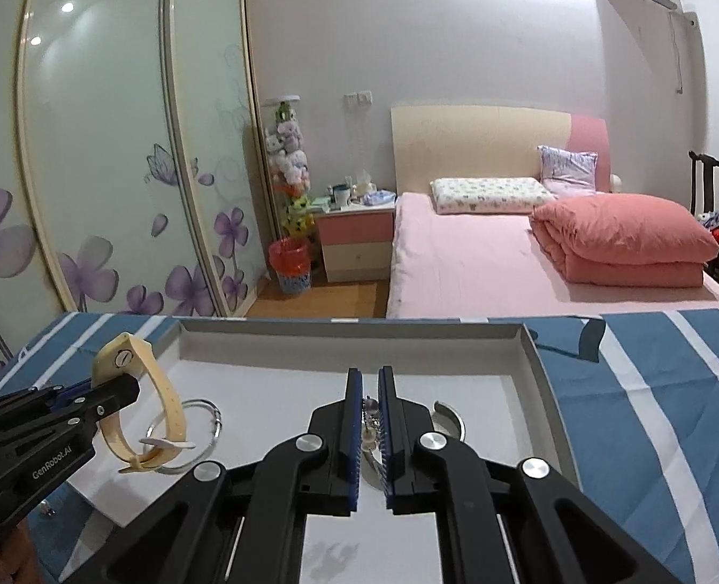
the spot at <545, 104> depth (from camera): 161.7 cm
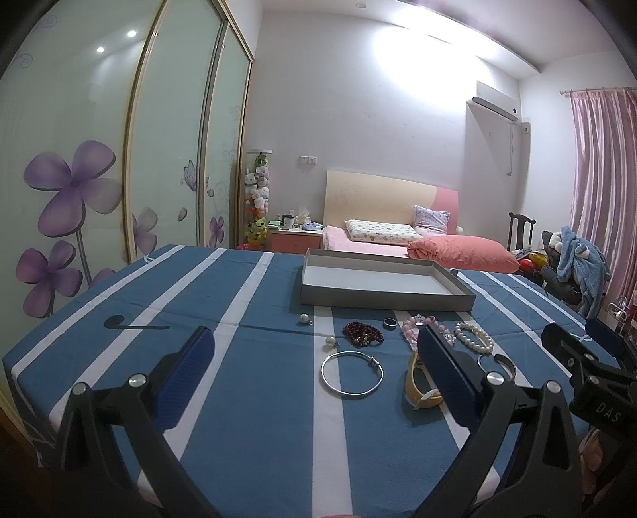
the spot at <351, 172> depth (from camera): 232.4 cm
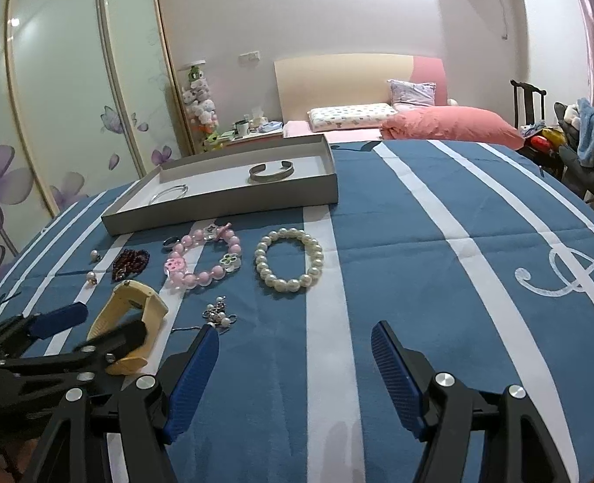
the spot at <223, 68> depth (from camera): 189.4 cm
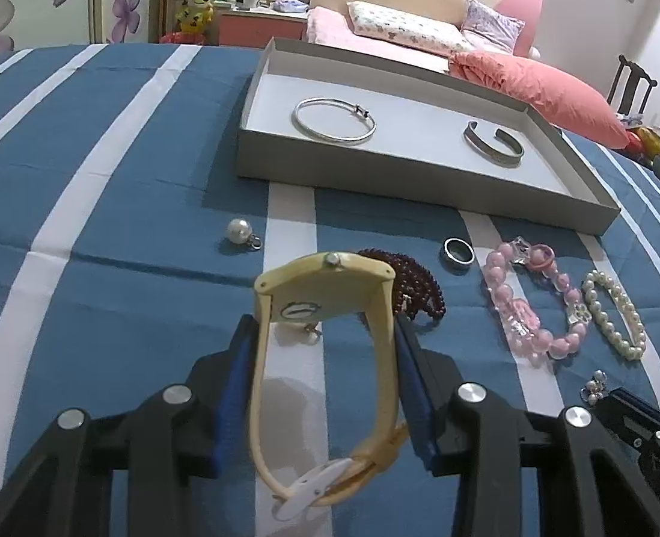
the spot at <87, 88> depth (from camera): 26.2 cm
